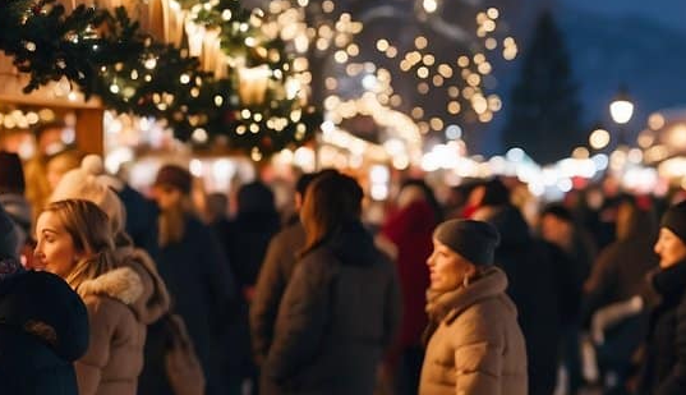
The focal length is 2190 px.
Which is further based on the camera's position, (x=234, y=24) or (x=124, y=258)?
(x=234, y=24)

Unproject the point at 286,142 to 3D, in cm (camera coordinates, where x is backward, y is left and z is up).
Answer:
(-1432, 37, 36)

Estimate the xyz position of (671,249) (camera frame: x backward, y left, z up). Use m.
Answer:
(-9.18, -1.37, -0.22)

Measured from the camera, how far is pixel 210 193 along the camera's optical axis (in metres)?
20.7

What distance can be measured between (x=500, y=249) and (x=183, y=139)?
219cm

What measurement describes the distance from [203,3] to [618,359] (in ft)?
36.2

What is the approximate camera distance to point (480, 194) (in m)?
13.5

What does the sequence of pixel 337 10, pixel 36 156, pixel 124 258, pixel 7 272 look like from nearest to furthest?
pixel 7 272
pixel 124 258
pixel 36 156
pixel 337 10

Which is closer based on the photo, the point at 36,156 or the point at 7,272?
the point at 7,272

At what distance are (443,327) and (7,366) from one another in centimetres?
289

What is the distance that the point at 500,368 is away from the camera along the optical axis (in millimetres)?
8497

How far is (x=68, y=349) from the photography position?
615cm

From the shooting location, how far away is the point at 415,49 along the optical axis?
168 ft

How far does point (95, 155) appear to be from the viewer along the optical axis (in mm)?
12292

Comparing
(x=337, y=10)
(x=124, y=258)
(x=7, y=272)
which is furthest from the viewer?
(x=337, y=10)

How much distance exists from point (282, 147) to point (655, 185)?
209ft

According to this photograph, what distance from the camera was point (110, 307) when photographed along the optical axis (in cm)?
794

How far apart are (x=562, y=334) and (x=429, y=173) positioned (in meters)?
47.7

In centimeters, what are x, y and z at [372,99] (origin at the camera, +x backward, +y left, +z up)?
(-5447, -73, 245)

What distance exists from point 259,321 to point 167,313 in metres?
1.07

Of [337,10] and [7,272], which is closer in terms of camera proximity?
[7,272]

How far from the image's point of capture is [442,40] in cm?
5345

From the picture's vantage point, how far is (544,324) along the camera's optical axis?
1362 centimetres
